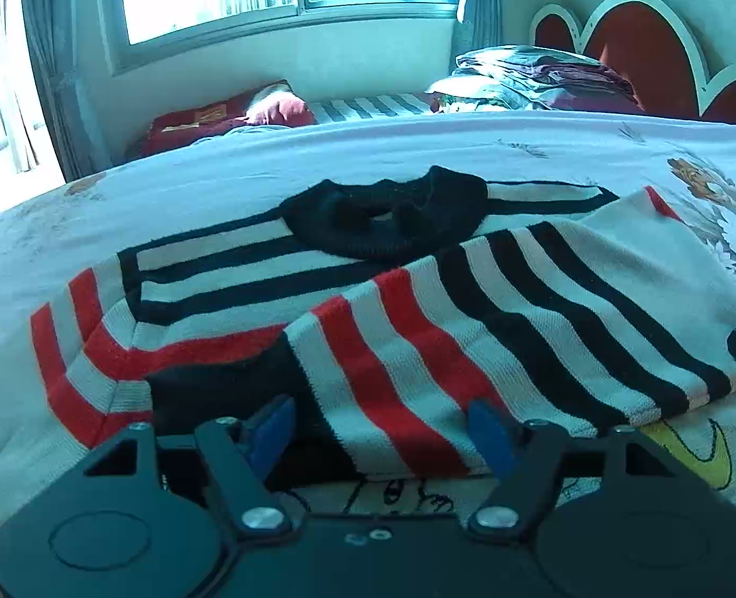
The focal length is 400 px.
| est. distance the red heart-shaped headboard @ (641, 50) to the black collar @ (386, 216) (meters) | 1.534 |
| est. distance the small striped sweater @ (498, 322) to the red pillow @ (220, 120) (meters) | 1.431 |
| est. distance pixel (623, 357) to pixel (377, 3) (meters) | 1.917 |
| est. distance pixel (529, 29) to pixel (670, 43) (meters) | 0.888 |
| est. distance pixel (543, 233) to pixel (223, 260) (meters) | 0.212 |
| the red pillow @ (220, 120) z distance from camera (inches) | 51.0 |
